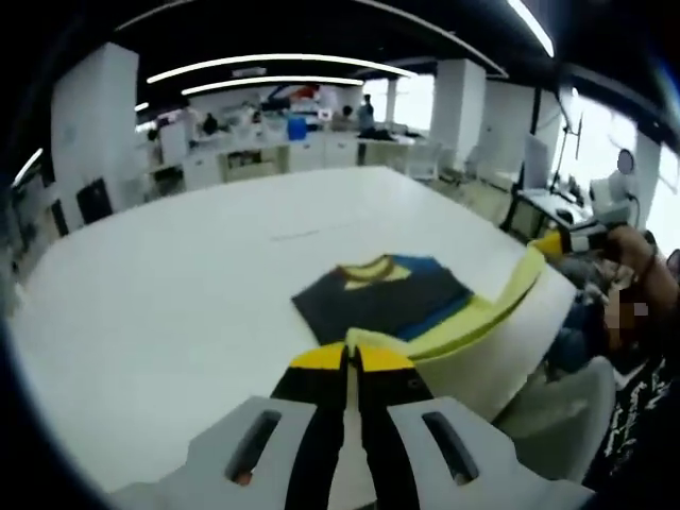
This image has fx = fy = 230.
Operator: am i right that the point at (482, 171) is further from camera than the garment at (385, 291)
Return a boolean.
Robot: true
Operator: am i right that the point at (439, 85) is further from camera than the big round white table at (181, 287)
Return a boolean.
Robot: true
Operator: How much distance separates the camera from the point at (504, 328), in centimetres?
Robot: 34.0
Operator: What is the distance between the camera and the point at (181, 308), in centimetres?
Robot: 34.1
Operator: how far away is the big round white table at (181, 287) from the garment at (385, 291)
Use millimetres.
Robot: 433
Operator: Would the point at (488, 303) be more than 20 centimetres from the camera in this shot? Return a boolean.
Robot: true
